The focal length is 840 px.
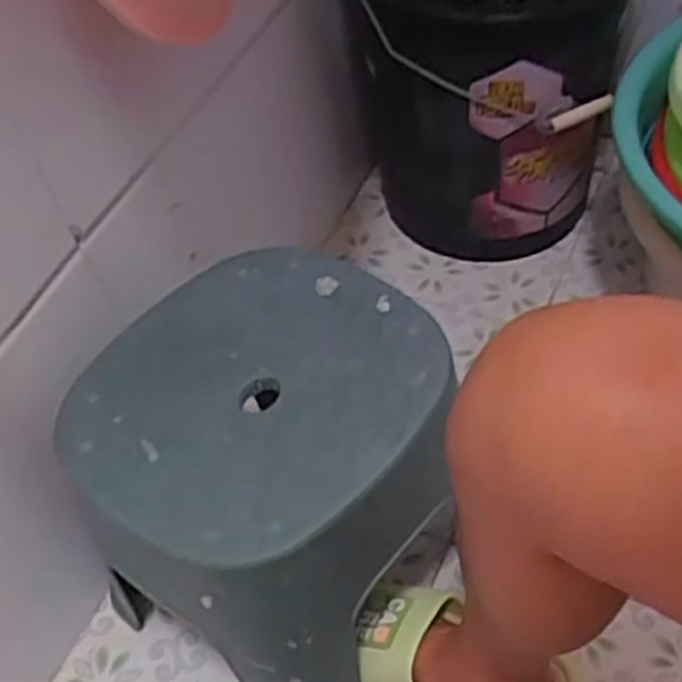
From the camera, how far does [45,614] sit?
783 mm

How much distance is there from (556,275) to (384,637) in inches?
21.95

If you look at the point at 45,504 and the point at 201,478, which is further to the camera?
the point at 45,504

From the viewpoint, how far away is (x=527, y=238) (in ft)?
3.555

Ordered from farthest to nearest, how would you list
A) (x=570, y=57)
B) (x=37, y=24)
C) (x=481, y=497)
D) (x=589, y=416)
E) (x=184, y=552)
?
(x=570, y=57) → (x=37, y=24) → (x=184, y=552) → (x=481, y=497) → (x=589, y=416)

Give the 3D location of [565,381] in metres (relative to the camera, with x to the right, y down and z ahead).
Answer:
(0.090, 0.016, 0.331)

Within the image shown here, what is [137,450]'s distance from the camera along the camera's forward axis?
0.608m

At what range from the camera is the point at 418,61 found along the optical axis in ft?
2.995

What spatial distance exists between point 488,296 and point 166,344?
50.6 cm

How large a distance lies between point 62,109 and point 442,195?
0.491m

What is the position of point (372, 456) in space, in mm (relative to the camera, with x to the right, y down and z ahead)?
(23, 81, 577)

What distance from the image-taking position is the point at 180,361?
656 millimetres

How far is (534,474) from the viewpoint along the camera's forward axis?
340 millimetres

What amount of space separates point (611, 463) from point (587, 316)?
2.54 inches

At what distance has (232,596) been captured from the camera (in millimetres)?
550

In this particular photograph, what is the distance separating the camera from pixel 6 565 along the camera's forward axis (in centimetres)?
74.2

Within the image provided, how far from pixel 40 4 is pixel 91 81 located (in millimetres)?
87

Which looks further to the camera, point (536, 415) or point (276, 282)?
point (276, 282)

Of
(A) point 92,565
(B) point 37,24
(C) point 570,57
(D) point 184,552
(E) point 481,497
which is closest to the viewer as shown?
(E) point 481,497

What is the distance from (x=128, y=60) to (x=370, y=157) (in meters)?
0.430

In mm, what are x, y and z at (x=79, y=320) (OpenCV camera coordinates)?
(-212, -11, 743)

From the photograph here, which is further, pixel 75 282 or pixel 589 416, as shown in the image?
pixel 75 282

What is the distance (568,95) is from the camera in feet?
3.048
